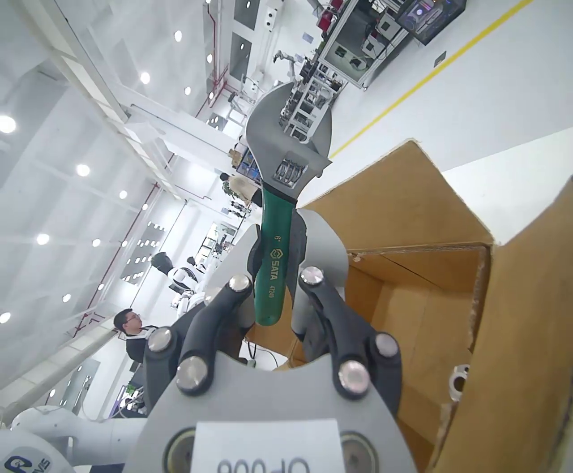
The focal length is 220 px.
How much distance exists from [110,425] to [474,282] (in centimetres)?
75.0

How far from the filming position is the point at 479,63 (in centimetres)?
123.3

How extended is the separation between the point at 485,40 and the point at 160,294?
7.49 meters

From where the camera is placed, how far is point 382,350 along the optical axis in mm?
65

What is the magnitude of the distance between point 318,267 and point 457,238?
0.19 meters

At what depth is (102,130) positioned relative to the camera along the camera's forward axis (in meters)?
3.75

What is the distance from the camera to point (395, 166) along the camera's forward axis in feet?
0.61

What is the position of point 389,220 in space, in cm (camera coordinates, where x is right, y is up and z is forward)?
(13.4, 1.2, 24.6)

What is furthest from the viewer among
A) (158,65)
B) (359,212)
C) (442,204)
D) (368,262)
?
(158,65)

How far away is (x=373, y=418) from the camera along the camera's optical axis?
0.05m

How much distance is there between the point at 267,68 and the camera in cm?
578.2

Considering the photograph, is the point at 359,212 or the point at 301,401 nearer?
the point at 301,401

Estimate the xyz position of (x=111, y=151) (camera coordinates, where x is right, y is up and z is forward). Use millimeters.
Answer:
(-3237, 1586, 4187)

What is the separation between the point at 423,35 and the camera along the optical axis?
187.9 centimetres

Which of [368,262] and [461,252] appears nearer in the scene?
[461,252]

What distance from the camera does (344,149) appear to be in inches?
118.60

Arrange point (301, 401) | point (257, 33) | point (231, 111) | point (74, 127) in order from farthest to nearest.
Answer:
1. point (231, 111)
2. point (257, 33)
3. point (74, 127)
4. point (301, 401)

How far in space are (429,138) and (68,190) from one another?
5078mm

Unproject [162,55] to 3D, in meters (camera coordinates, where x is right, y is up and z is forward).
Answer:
(-2.167, 3.413, 3.992)

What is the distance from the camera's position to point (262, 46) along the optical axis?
17.555ft

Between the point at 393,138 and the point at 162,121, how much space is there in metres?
4.31

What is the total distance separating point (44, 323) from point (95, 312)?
1738 millimetres

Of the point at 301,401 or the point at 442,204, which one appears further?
the point at 442,204
